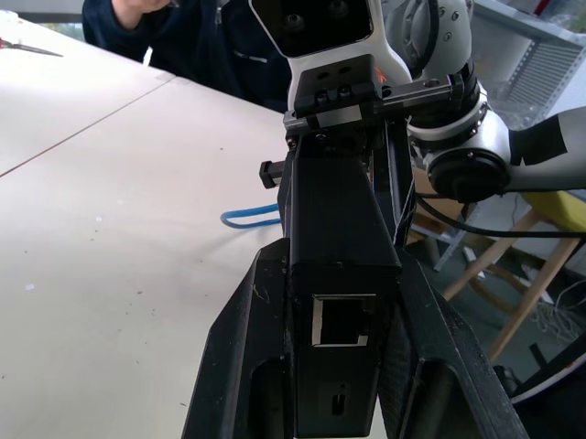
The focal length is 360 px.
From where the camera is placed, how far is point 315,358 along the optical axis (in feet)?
0.24

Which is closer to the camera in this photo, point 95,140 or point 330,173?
point 330,173

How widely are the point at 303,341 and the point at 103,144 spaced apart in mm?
395

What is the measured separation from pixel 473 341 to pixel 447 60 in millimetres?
201

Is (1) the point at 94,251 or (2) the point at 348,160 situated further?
(1) the point at 94,251

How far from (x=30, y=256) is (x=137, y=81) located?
1.504 ft

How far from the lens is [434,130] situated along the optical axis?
0.870ft

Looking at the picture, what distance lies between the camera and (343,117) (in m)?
0.14

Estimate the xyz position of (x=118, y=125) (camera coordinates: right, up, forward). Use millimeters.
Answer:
(-213, 116, 440)

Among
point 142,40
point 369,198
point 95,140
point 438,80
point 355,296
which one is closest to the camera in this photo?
point 355,296

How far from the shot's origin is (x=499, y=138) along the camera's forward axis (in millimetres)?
277

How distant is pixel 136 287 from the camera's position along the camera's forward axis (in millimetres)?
252

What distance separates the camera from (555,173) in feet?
0.90

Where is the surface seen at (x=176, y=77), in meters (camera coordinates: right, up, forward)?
(-0.241, 0.298, 0.746)

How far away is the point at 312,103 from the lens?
13.9 centimetres

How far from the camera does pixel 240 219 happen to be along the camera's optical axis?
35.6cm

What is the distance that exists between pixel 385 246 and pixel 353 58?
0.335 ft

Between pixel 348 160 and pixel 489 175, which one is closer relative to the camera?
pixel 348 160

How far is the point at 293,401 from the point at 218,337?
0.056 feet

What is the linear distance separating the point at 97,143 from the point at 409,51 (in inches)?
13.00

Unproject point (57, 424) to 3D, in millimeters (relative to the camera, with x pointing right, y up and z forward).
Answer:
(-113, -98, 171)

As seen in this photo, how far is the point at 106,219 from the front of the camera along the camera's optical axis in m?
0.30

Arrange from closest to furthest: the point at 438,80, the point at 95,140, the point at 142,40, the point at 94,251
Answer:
the point at 438,80 → the point at 94,251 → the point at 95,140 → the point at 142,40
